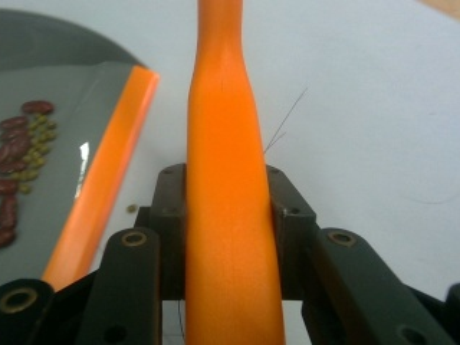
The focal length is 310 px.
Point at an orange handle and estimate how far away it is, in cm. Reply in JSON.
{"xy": [232, 288], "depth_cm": 7.2}
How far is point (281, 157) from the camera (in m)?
0.174
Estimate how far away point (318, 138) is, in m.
0.180
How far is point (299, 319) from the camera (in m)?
0.123
